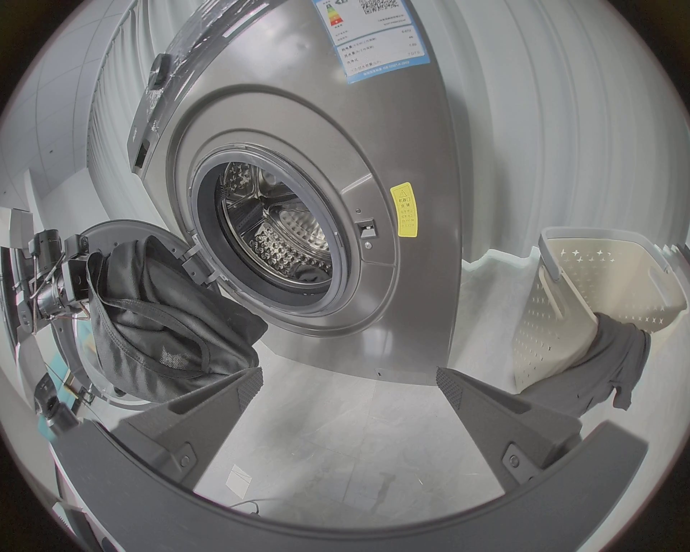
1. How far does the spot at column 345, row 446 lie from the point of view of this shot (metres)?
0.377
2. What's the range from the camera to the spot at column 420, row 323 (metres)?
0.270
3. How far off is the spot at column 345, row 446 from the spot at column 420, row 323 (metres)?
0.402
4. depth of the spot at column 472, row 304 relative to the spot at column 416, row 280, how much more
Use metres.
0.362
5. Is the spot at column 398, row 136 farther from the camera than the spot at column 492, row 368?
no
